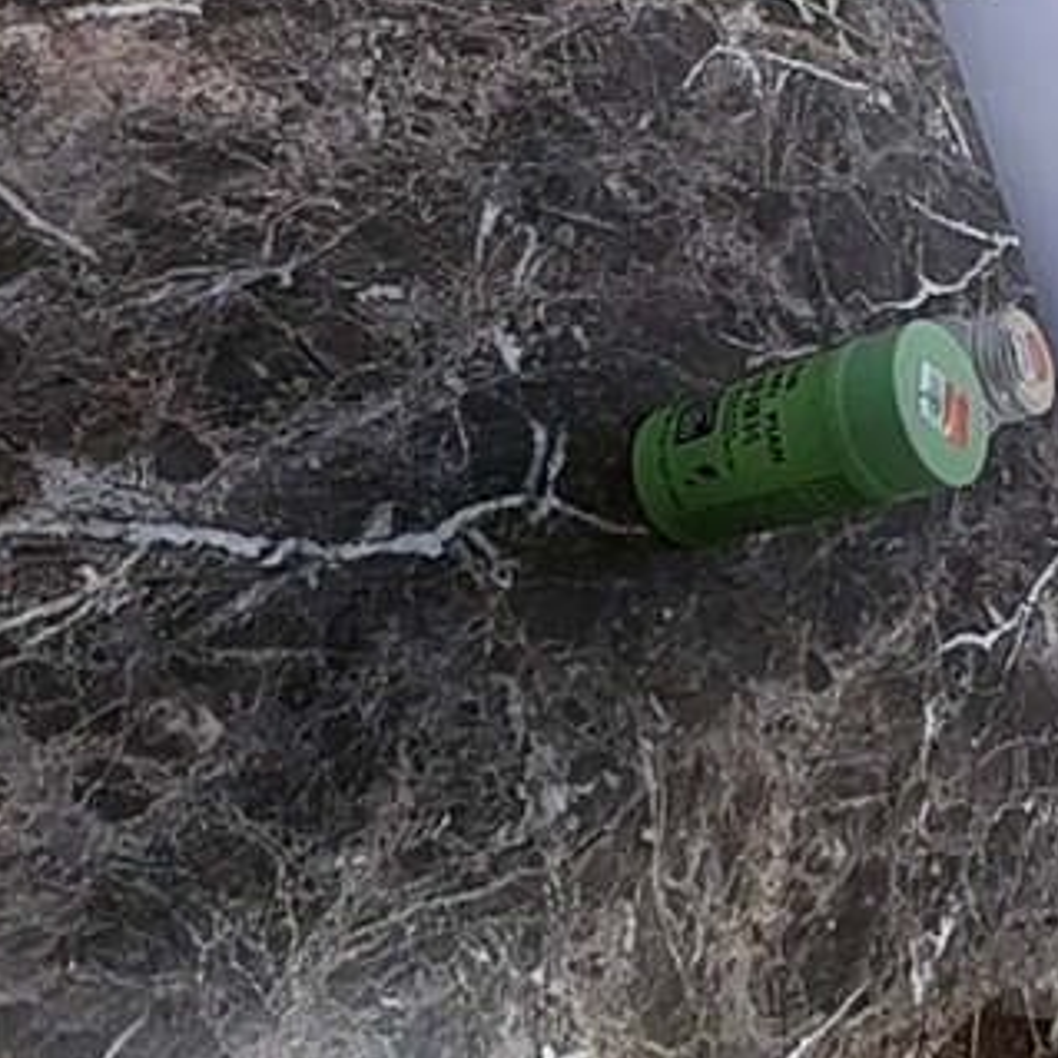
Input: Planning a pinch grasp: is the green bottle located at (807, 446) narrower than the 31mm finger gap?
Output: nope
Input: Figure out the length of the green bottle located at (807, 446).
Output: Somewhere around 117mm.
